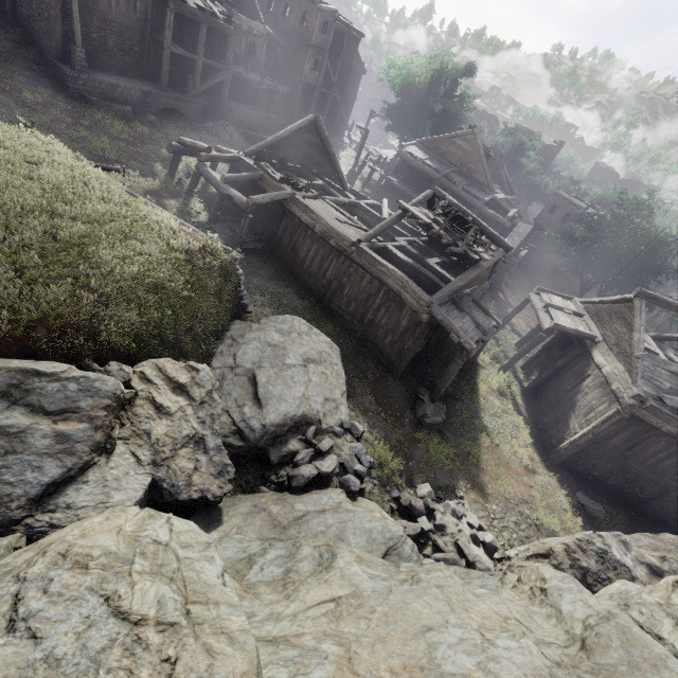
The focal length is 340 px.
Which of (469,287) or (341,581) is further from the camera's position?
(469,287)

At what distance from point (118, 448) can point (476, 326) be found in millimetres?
13825

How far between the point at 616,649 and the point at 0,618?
9.27 metres

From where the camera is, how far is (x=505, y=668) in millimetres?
5008

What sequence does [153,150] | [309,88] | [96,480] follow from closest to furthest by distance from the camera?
[96,480] < [153,150] < [309,88]

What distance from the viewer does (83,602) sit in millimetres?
3789

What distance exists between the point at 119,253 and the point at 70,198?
90.1 inches

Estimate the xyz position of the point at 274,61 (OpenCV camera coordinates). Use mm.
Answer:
(-5725, -24745, 30281)

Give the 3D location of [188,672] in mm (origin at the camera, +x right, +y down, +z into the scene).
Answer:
(-1622, 3580, 3643)

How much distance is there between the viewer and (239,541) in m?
7.15

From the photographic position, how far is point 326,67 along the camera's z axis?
109 feet

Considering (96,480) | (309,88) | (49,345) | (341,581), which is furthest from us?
(309,88)

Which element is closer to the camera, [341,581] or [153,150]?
[341,581]

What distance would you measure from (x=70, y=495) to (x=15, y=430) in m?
1.49

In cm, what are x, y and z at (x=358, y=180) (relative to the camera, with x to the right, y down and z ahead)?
(205, -1654, 3541)

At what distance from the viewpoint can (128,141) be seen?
19.9 metres

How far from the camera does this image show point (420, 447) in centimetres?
1321

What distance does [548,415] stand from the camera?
17.8 m

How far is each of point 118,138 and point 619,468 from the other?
31.3 meters

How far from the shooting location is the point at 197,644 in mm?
3852

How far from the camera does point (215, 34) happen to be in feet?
82.4

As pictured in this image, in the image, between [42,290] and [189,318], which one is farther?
[189,318]

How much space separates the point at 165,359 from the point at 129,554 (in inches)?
192
